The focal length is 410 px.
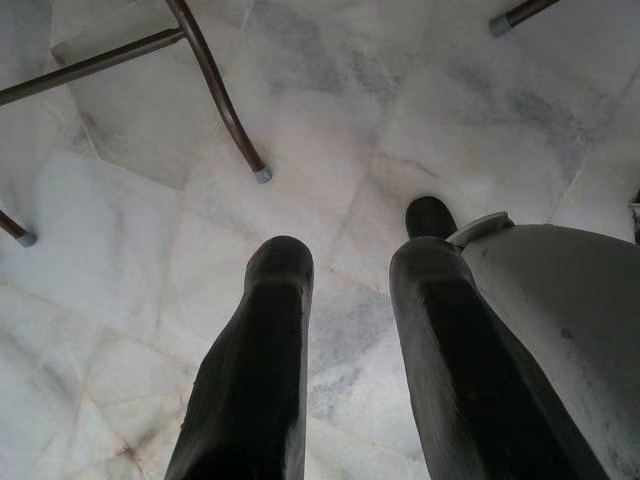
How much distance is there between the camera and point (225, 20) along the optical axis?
2.005 feet

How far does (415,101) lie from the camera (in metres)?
0.59

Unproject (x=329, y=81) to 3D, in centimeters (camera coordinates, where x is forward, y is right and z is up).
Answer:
(60.5, 1.3, 22.9)

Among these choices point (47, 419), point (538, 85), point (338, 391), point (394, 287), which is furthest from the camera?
point (47, 419)

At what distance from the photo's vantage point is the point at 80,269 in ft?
2.28

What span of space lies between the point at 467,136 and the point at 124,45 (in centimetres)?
52.8

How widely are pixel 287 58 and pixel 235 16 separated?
0.326ft

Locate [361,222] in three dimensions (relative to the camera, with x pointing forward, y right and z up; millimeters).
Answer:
(611, 60, 22)

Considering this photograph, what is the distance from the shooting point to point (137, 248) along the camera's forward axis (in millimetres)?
673

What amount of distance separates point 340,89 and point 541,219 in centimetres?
34.5

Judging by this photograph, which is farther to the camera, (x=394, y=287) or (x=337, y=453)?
(x=337, y=453)

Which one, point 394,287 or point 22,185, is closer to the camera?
point 394,287

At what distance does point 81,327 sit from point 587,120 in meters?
0.85

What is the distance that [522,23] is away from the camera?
0.56 meters

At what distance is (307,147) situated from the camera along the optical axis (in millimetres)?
616

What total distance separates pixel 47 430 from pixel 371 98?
0.81 m

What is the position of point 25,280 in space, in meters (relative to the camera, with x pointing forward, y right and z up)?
(0.718, -0.516, -0.076)

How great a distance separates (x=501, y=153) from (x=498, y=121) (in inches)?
1.78

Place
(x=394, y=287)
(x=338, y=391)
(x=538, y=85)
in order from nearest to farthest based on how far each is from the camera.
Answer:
(x=394, y=287) < (x=538, y=85) < (x=338, y=391)

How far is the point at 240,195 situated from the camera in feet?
2.08

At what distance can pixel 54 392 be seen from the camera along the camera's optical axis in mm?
733

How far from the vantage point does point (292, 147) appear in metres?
0.62
